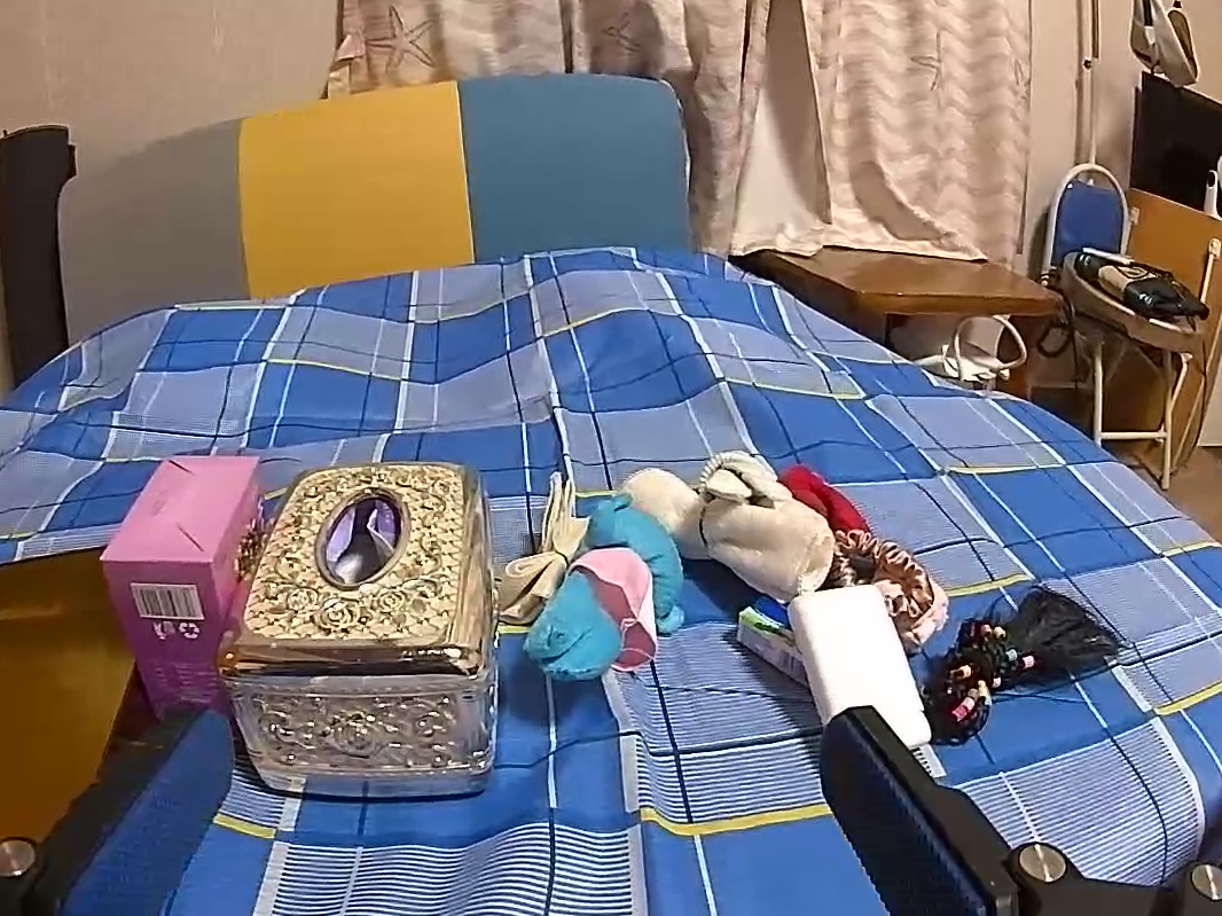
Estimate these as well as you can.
Question: Which side of the gold box near (361, 672) do I nudge, left or right, so it ends up closer to the middle of the image?
Answer: left

Question: Would the centre of the photo get closer to the gold box near (361, 672) if the gold box near (361, 672) were nudged slightly leftward?
Answer: no

